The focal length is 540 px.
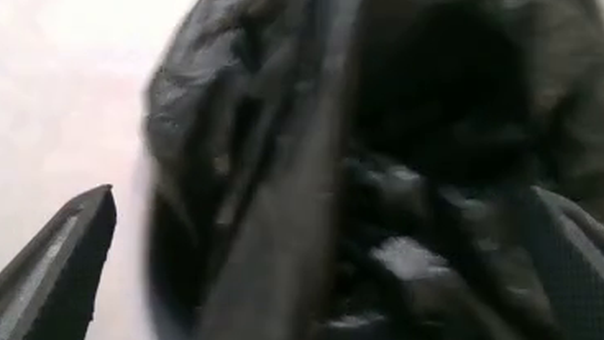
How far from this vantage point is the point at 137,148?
47.8 centimetres

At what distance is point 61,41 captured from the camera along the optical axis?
0.472 meters

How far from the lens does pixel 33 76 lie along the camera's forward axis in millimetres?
470

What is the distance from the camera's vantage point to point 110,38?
1.560 feet

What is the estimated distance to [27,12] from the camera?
46.9cm

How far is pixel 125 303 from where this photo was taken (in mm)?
475
